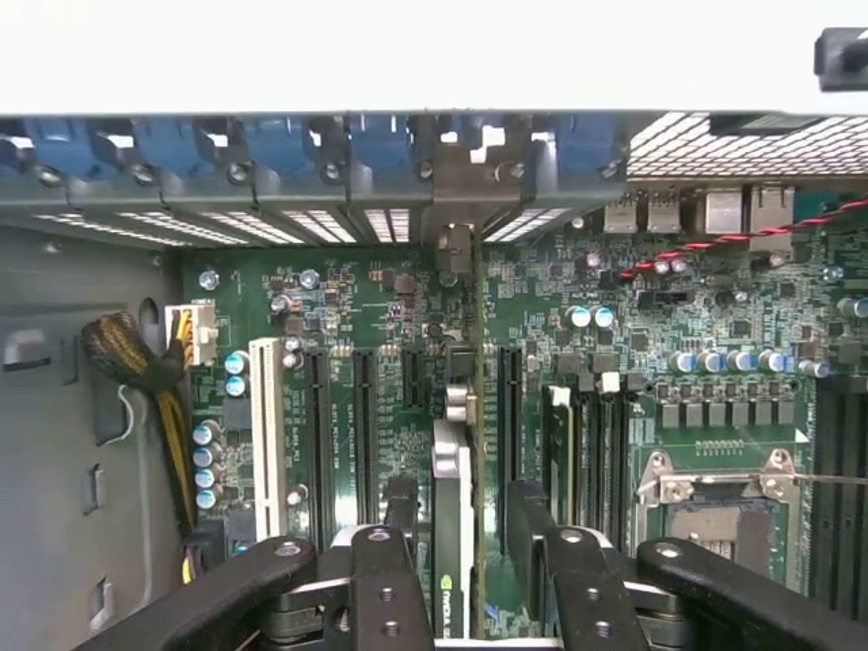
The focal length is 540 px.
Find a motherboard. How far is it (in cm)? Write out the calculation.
Position in the image: (648, 372)
Edge pixels: (194, 460), (818, 395)
Apparent span = √((818 - 194)² + (460 - 395)²) = 627 px
Real span ≈ 27.4 cm
Distance from the camera = focal length · real span / apparent span = 540 · 27.4 / 627 = 23.6 cm
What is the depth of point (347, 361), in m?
0.228
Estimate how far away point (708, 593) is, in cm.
8.9
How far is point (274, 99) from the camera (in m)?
0.075
